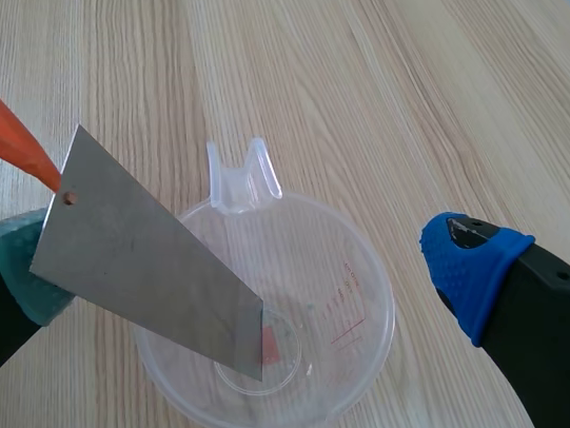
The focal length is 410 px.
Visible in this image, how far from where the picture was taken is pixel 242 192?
0.278m

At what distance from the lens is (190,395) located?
216mm

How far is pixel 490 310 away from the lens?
89mm

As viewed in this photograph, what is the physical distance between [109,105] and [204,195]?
10.4 cm

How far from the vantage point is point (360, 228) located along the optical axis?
276 mm

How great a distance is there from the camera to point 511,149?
1.059 feet

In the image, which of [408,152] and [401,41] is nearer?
[408,152]

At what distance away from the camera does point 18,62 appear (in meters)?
0.313

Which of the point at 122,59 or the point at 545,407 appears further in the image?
the point at 122,59

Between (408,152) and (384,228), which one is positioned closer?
(384,228)

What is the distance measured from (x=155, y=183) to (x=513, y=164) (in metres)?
0.268

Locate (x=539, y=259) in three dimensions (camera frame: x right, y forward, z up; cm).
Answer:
(5.0, 7.9, -0.9)

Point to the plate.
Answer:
(152,271)

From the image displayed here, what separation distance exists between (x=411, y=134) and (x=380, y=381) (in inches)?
7.31

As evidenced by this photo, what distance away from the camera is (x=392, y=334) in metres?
0.242

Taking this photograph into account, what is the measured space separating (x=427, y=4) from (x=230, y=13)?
19.5 cm

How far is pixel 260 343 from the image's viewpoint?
0.746ft

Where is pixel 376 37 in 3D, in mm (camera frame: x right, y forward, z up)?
(83, 370, 160)
